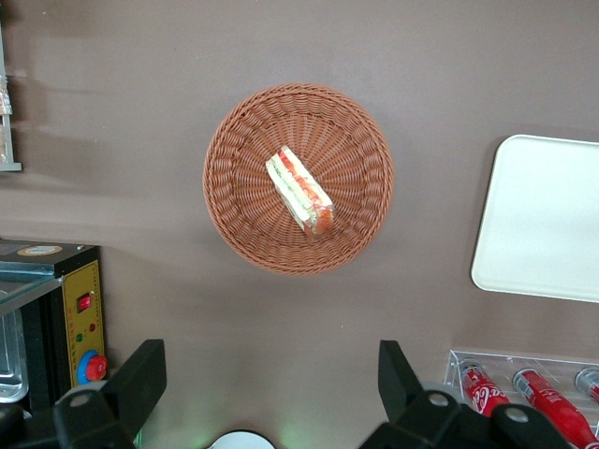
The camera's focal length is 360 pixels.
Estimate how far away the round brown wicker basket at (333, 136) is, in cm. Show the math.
Real size ≈ 29.0 cm
Edges: (231, 246), (365, 111)
Size in the image = √((365 - 231)² + (246 - 111)²) = 190 px
Distance from the camera = focal length · real size / size in the image = 360 · 29.0 / 190 = 54.9 cm
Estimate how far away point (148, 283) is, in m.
0.661
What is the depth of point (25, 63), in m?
0.591
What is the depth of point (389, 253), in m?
0.631
